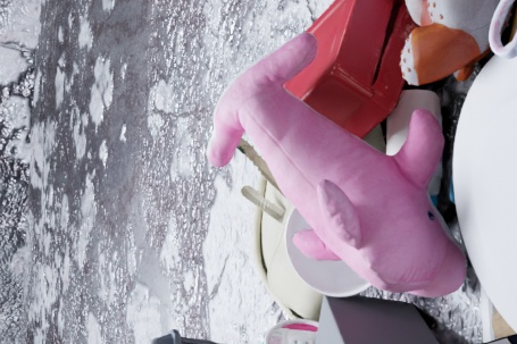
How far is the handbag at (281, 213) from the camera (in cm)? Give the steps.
Endpoints: (382, 125), (293, 316)
Physical size ≈ 21.9 cm
Size in pixels = √((382 − 293)² + (316 − 125)²) = 211 px
Focal length ≈ 1040 px
Distance from the camera = focal length × physical size / size in pixels = 1040 × 21.9 / 211 = 107.9 cm
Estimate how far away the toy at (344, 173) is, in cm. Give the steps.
Endpoints: (215, 106), (466, 261)
Physical size ≈ 24.6 cm
Size in pixels = √((466 − 215)² + (261 − 106)²) = 295 px
Distance from the camera = focal length × physical size / size in pixels = 1040 × 24.6 / 295 = 86.7 cm
